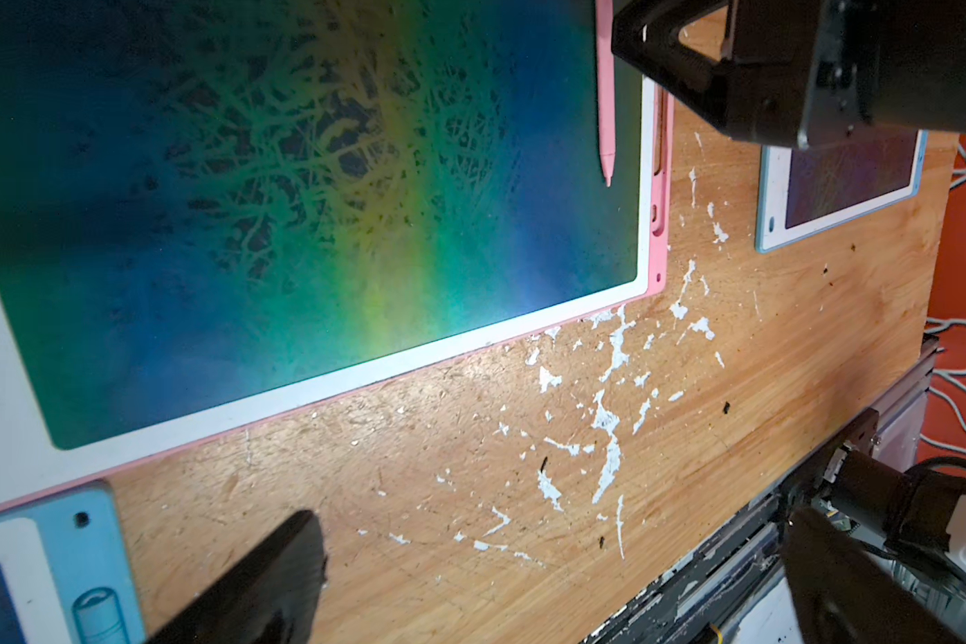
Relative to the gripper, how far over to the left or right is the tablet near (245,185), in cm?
9.7 left

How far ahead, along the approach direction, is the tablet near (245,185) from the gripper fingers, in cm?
8.0

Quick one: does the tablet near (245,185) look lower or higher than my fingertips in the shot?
higher

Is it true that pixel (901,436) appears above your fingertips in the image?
yes

